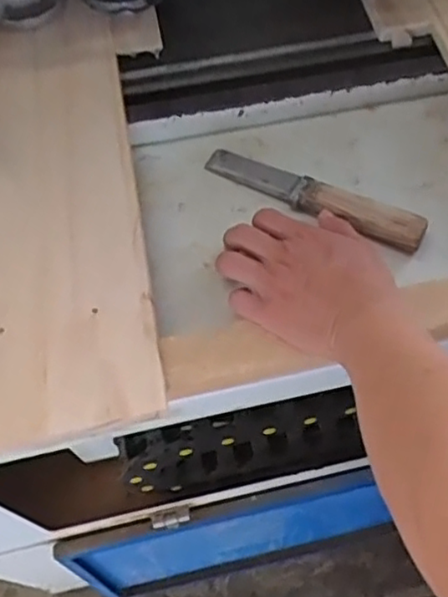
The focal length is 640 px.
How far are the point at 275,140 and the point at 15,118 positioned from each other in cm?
21.4

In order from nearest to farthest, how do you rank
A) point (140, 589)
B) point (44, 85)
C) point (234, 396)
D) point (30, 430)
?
point (30, 430)
point (234, 396)
point (44, 85)
point (140, 589)

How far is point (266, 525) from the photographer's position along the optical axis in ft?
3.265

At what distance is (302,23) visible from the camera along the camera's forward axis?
0.727 meters

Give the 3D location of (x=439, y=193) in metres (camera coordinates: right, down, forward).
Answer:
(0.185, -0.090, 0.537)

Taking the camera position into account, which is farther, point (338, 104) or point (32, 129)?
point (338, 104)

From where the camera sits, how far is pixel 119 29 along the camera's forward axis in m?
0.607

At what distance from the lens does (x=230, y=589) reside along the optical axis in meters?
1.133

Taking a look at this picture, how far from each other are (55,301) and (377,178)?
284 millimetres

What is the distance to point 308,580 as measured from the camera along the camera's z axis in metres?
1.192

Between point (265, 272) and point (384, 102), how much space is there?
0.241 metres

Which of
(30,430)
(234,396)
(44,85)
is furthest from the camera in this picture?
(44,85)

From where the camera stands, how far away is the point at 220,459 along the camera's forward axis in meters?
0.806

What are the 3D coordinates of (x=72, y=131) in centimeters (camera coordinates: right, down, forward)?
(-11.8, -13.1, 51.8)

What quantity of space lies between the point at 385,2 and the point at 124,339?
40.3 cm

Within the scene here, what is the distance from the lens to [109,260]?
472 millimetres

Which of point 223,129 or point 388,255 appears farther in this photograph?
point 223,129

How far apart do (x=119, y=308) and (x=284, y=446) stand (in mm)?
426

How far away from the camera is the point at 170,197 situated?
0.553 m

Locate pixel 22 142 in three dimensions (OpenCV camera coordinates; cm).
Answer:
(-15.6, -12.2, 52.1)

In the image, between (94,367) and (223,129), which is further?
(223,129)

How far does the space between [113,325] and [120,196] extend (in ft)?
0.345

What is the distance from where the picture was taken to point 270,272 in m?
0.448
